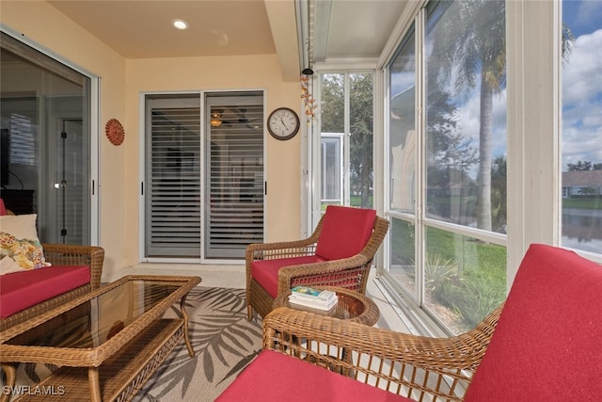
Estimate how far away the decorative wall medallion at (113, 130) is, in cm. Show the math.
Opposite edges: (115, 118), (115, 146)
Actual size ≈ 35.0 cm
Apparent size = 146 - 118 = 28 px
Focal length ≈ 270 px
Distance = focal length × actual size / apparent size = 270 × 35.0 / 28 = 337.5 cm
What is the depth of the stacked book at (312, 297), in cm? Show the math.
Opposite edges: (290, 294), (337, 302)
Actual size ≈ 21.4 cm
Apparent size = √((337 - 290)² + (302 - 294)²) = 48 px
Distance = focal length × actual size / apparent size = 270 × 21.4 / 48 = 120.4 cm
